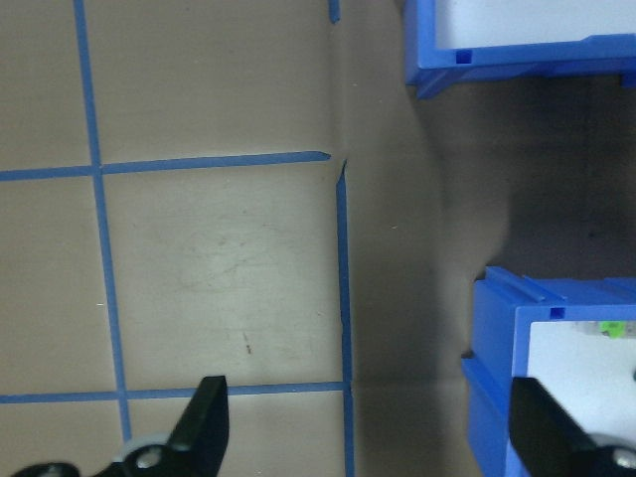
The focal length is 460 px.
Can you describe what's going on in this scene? A gripper is held above a brownish surface marked into a grid with strips of blue tape. Two blue bins with white interiors sit along the right side, and the lower one has a small bright green item inside. The grid squares in view look empty.
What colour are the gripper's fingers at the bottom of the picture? The gripper's fingers are black.
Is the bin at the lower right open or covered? It is open at the top, so you can see its white inside.
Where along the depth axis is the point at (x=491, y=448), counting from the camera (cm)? around 41.3 centimetres
